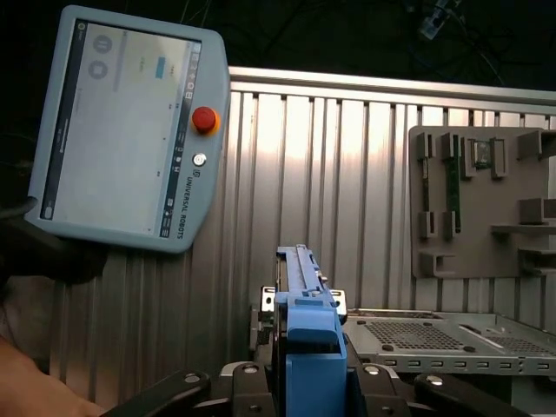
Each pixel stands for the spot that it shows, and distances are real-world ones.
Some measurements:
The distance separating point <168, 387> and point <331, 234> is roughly 0.403 m.
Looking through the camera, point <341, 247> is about 0.484 m away.
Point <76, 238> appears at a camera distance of 0.431 m.
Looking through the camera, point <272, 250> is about 0.478 m away.
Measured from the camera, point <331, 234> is 0.484 m away.
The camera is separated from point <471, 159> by 0.481 m.
